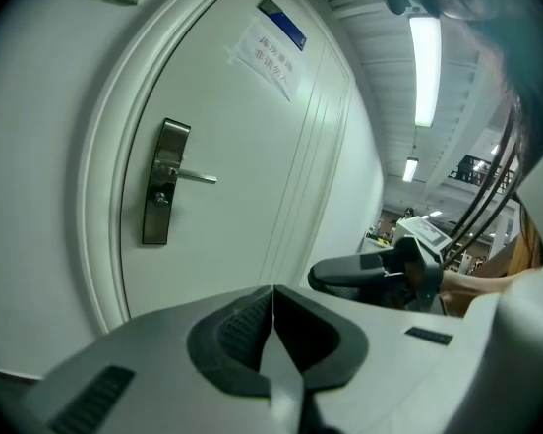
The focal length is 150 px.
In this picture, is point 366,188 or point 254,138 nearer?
point 254,138

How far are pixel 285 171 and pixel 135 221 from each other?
0.546 meters

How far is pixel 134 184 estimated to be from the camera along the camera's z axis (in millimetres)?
268

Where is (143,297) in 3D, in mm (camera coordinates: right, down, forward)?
(-397, 252, 341)

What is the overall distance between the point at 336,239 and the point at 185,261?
1.321 m

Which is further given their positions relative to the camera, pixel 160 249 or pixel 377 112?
pixel 377 112

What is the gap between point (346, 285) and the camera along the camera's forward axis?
131 mm

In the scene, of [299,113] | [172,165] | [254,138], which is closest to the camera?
[172,165]

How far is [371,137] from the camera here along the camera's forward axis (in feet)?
4.465

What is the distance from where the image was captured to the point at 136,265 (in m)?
0.314

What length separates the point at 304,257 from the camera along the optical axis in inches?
38.41

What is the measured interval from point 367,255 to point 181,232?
438 mm

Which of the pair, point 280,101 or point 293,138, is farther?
point 293,138

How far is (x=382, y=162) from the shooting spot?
2.217 meters

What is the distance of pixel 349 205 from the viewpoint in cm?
134.8

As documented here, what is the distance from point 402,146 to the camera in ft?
6.122

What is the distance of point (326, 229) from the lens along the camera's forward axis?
3.551 feet

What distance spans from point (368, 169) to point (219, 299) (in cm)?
198.6

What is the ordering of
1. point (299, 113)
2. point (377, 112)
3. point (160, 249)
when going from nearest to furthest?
1. point (160, 249)
2. point (299, 113)
3. point (377, 112)

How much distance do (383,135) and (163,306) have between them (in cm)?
305.2

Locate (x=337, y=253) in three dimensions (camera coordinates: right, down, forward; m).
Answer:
(0.754, 0.416, 1.583)

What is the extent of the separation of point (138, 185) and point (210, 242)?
27.0cm

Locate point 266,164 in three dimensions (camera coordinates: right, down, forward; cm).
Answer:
(-2.0, -19.1, 52.4)
